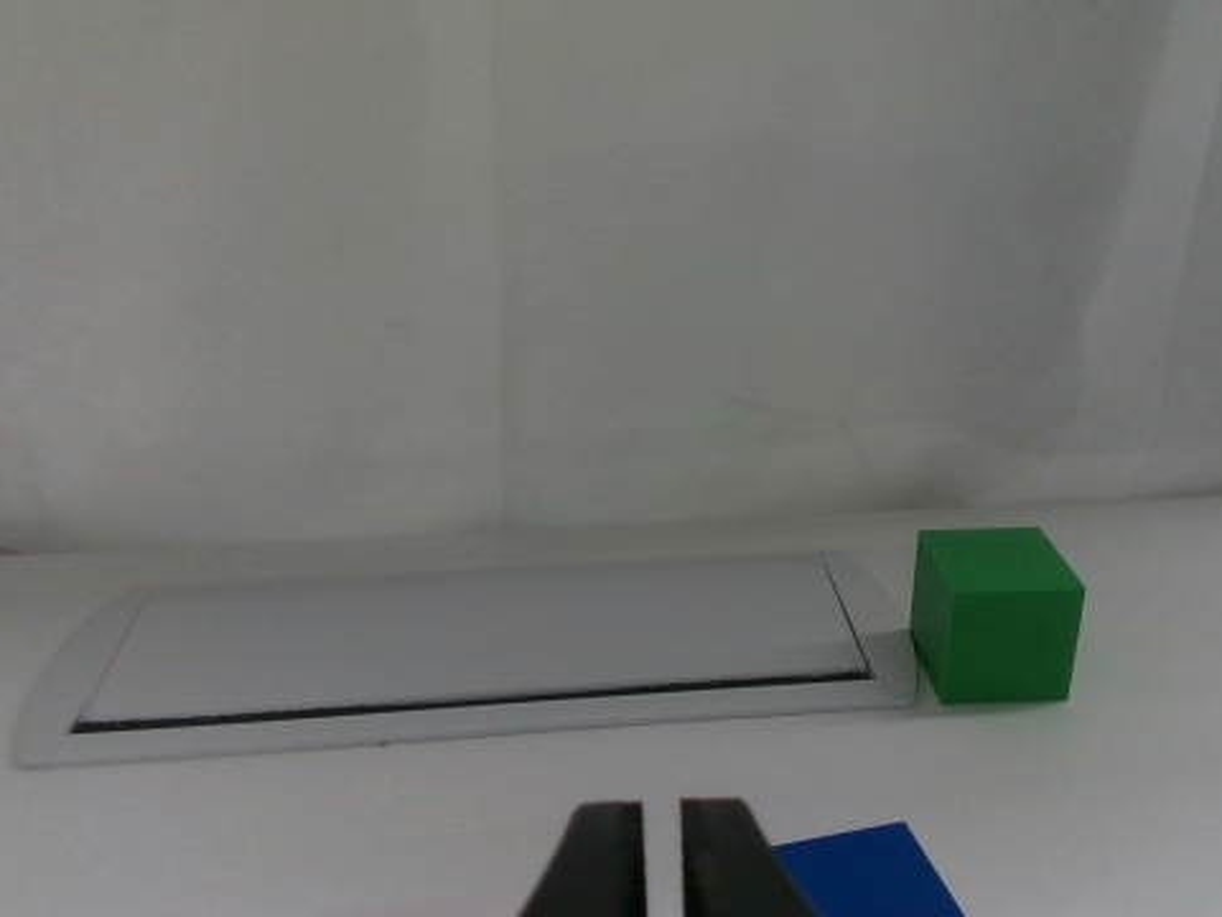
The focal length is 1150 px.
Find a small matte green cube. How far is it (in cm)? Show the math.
Pixel: (999, 594)
Endpoints: (997, 531), (997, 701)
Span in the image = 701 − 531 = 170 px
Actual span ≈ 6.5 cm
Depth = focal length × actual span / span in the image = 1150 × 6.5 / 170 = 44.0 cm
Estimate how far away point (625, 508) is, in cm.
58.1
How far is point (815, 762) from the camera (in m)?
0.403
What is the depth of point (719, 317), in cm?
54.0
